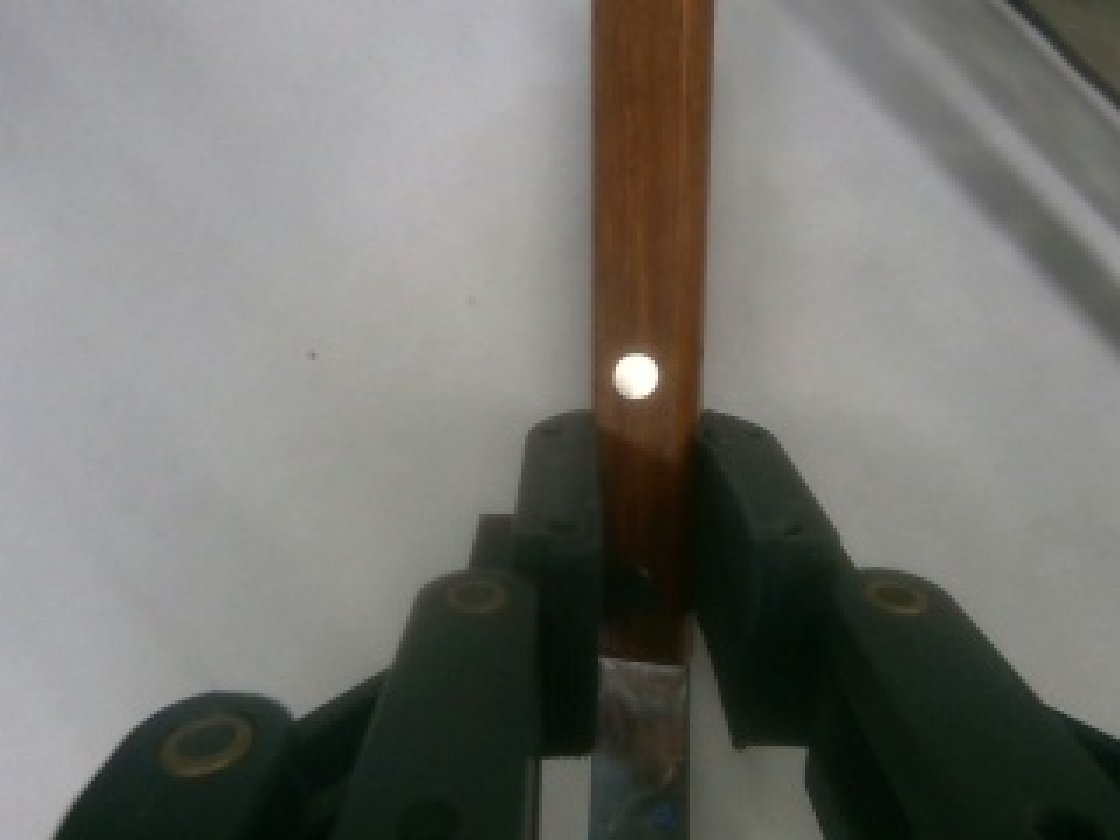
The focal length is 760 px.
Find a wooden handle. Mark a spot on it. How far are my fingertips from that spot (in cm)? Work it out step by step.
Where the fingertips would meet: at (636, 464), depth: about 11.2 cm
Wooden handle: at (666, 166), depth: about 8.0 cm
Ahead = object depth - fingertip depth = 8.0 - 11.2 = -3.2 cm
Right of the fingertips: about 0.1 cm
Down from the fingertips: about -3.3 cm
Straight-line distance = sqrt(ahead^2 + right^2 + down^2) = sqrt((-3.2)^2 + 0.1^2 + (-3.3)^2) = 4.6 cm
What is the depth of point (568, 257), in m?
0.120
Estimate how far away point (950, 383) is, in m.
0.114
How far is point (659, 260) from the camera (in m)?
0.081
